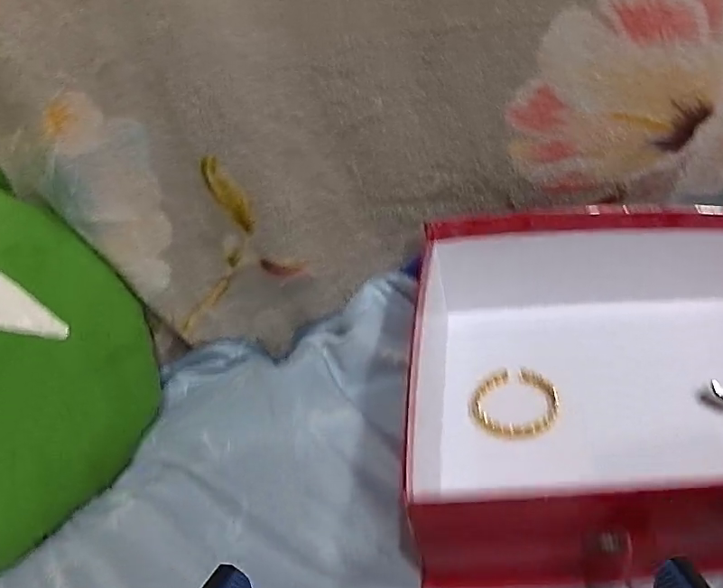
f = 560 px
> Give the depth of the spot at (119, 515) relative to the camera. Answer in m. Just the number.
0.366
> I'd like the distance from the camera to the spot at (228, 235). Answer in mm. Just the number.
450
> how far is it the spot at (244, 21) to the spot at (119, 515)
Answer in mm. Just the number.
360
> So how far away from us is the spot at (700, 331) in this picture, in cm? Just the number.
38.8
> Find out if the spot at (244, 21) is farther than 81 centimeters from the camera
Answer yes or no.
No
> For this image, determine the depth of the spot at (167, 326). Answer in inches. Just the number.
19.7
